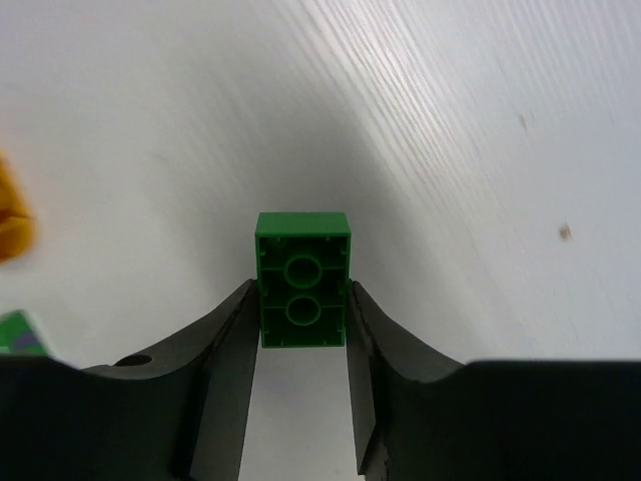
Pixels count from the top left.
**What is the depth value of the spot at <175, 214>?
[a] 18.9 cm
[b] 40.1 cm**
[a]

**Camera distance of the spot at <315, 143>?
[a] 31.0 cm
[b] 17.5 cm**
[b]

**Of the spot at <590, 339> and the spot at <605, 374>, which is a longer way from the camera?
[a] the spot at <590, 339>
[b] the spot at <605, 374>**
[a]

**For this image, determine the depth of the spot at <171, 81>.
[a] 26.9 cm
[b] 42.5 cm
[c] 17.0 cm
[d] 67.3 cm**
[c]

**Find the distance between the spot at <602, 291> and the camera.
[a] 175.7 cm
[b] 83.4 cm
[c] 18.8 cm
[d] 39.6 cm**
[c]

